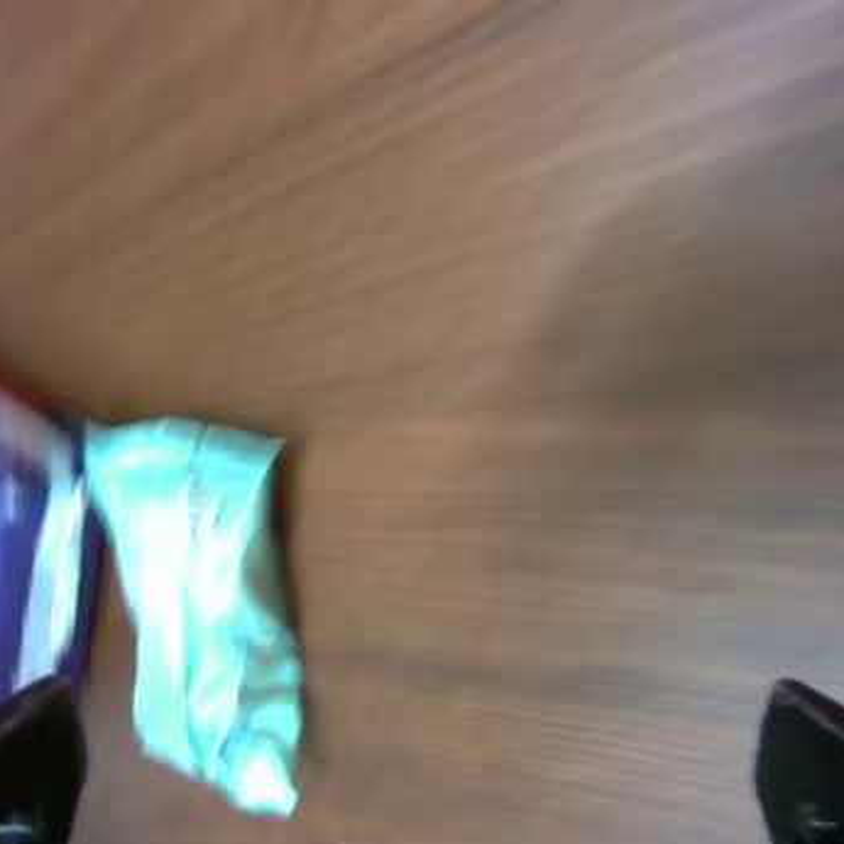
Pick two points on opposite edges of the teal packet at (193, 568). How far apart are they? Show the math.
Real span ≈ 11.8 cm
Edge pixels: (179, 420), (214, 785)
Span in pixels = √((214 − 179)² + (785 − 420)²) = 367 px
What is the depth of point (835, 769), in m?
0.077
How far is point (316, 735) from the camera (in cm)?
26.8
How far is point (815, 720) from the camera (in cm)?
8.2
